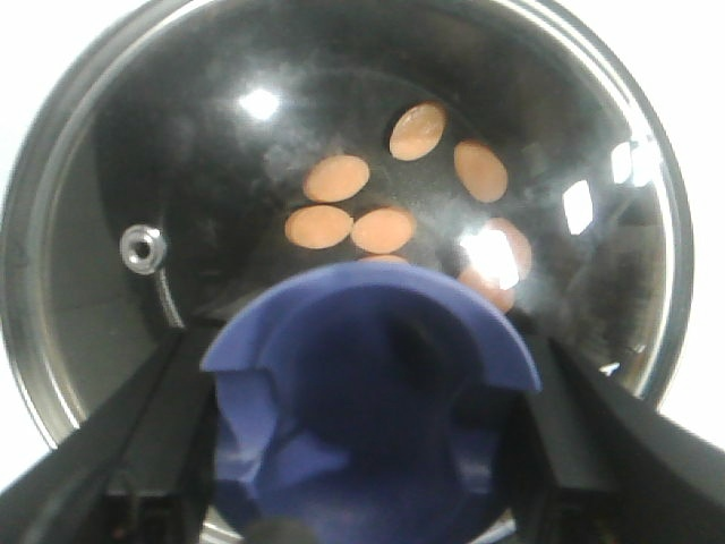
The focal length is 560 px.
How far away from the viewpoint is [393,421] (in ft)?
0.322

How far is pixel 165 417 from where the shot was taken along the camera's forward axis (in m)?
0.085

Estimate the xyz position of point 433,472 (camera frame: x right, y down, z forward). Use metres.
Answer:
(0.012, 0.039, 0.097)

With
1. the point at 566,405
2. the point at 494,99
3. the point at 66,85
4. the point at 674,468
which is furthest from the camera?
the point at 494,99

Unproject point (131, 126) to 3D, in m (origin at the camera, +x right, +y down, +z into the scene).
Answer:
(-0.063, -0.033, 0.152)

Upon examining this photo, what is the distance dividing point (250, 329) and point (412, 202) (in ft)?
0.423

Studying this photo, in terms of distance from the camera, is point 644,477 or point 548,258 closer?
point 644,477

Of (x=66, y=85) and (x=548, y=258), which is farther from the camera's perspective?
(x=548, y=258)

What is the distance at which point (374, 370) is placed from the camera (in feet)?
0.316

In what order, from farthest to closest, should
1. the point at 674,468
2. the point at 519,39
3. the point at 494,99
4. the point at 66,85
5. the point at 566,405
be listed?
1. the point at 494,99
2. the point at 519,39
3. the point at 66,85
4. the point at 566,405
5. the point at 674,468

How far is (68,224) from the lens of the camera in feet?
0.465

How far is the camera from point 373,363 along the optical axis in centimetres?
9.6

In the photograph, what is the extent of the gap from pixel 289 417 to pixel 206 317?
124mm

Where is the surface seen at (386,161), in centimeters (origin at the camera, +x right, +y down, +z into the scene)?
(0.9, -3.2, 20.5)

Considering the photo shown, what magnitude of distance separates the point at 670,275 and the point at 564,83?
0.193 feet

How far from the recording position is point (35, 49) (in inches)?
7.77

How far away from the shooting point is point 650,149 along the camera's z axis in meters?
0.145

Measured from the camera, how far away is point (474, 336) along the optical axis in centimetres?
9.0

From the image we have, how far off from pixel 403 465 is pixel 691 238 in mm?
99

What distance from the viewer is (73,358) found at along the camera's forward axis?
146mm

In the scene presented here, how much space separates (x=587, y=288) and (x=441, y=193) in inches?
2.42
